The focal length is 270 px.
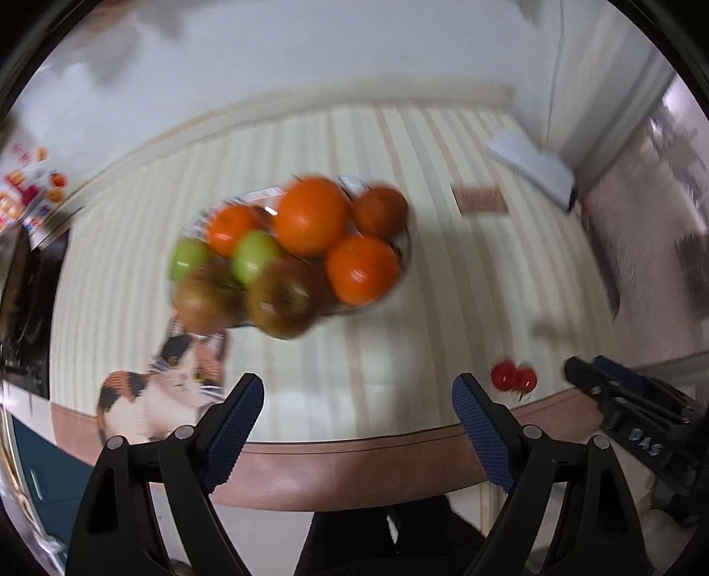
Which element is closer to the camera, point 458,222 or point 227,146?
point 458,222

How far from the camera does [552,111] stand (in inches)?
11.68

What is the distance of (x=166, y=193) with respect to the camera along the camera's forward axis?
0.347 metres

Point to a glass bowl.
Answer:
(405, 247)

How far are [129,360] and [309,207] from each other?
0.317 m

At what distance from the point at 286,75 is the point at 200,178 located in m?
0.213

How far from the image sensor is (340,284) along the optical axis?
21.7 cm

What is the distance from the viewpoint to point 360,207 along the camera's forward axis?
22.9cm

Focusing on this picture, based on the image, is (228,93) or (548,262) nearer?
(548,262)

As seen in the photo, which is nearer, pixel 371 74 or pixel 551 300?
pixel 551 300

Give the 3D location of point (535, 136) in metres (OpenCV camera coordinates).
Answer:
(0.339, -0.309, 0.360)

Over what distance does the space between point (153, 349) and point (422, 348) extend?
32.2 cm

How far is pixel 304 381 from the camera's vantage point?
0.254 meters

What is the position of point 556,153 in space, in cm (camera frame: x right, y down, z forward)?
(35.7, -26.3, 33.2)

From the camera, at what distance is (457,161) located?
326 millimetres

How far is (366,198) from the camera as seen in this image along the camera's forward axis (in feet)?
0.745

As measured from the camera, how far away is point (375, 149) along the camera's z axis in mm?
337

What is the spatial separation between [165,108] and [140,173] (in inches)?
6.15
